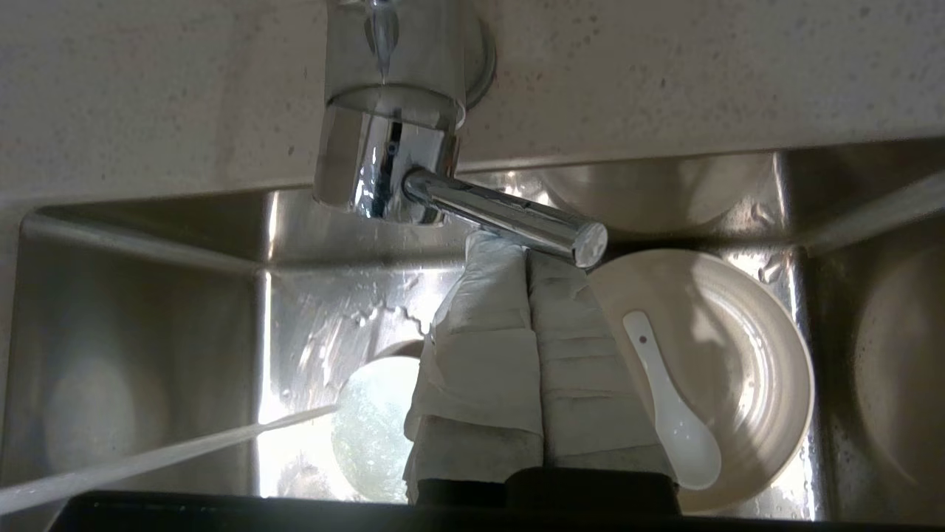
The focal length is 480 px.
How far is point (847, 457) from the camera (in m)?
0.337
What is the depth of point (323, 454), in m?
0.442
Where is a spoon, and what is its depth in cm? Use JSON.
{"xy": [687, 440], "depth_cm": 36.5}
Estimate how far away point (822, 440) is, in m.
0.350
